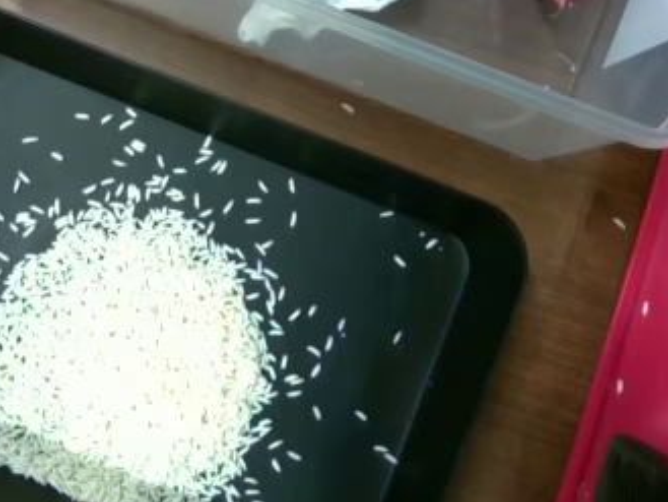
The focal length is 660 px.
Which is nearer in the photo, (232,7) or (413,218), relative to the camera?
(232,7)

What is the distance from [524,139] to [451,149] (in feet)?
0.13

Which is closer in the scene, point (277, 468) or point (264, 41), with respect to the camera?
point (264, 41)

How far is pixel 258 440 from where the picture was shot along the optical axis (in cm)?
28.4

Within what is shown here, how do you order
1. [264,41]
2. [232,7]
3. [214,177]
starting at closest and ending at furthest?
1. [232,7]
2. [264,41]
3. [214,177]

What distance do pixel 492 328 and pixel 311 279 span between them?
0.08 meters

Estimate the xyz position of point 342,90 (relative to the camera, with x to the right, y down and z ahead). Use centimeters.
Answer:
(0.3, -7.2, 29.5)

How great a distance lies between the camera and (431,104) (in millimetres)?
269

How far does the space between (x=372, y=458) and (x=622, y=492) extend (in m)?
0.21

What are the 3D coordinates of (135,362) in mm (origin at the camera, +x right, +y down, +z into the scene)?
(-85, 48, 278)

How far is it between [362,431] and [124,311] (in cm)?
11.5

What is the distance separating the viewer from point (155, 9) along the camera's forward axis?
277mm

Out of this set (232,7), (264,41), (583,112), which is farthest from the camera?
(264,41)

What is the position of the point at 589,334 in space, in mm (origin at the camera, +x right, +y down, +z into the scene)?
(114, 37, 304)

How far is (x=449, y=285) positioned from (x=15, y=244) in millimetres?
190

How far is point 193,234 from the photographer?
0.28 meters

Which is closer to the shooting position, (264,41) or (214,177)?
(264,41)

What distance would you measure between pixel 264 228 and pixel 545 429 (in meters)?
0.15

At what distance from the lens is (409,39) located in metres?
0.20

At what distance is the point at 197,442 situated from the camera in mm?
280

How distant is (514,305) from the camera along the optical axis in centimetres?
26.4

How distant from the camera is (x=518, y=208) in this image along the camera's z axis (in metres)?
0.30

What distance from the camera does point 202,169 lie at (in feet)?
0.93
